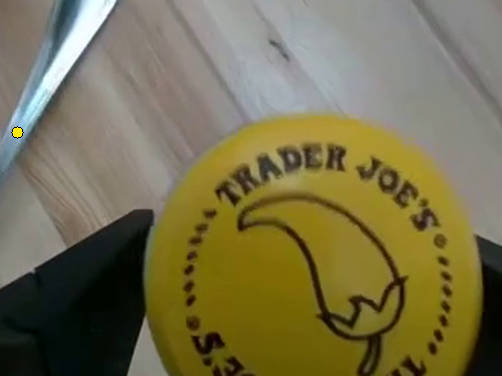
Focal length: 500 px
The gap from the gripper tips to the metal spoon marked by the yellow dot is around 0.11 m.
